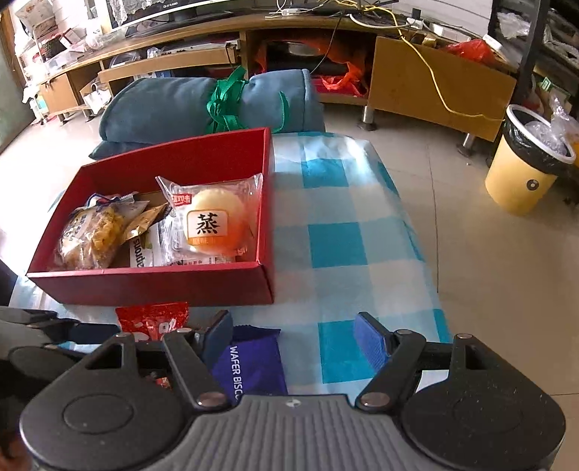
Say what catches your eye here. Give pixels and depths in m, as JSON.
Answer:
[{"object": "yellow bin", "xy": [522, 179], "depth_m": 0.552}, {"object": "red box", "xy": [152, 288], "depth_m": 0.212}, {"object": "red Trolli packet", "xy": [152, 321], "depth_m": 0.221}, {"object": "wooden TV stand", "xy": [421, 78], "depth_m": 0.607}, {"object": "dark blue wafer biscuit packet", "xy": [249, 366], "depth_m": 0.196}, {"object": "wrapped steamed bun", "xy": [212, 220], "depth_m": 0.220}]

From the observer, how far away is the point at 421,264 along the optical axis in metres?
0.258

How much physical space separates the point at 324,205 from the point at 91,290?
0.261 meters

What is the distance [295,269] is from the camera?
26.2cm

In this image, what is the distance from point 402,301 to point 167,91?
1.501 feet

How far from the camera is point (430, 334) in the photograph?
21.5 centimetres

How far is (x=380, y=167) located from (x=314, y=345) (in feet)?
0.804

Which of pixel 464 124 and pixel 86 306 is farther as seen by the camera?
pixel 464 124

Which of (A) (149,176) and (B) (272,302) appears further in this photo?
(A) (149,176)

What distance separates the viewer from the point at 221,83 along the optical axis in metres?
0.411

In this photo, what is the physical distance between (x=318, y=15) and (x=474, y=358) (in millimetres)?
898

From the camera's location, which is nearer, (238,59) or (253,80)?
(253,80)

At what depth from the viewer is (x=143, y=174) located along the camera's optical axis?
1.066 ft

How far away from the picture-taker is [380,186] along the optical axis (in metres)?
0.320

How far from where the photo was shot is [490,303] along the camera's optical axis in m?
0.510

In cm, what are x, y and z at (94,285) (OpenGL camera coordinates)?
(-18.1, -4.4, -20.9)

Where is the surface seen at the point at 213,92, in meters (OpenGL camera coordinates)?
(-0.126, 0.239, -0.407)

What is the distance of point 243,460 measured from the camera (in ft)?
0.118
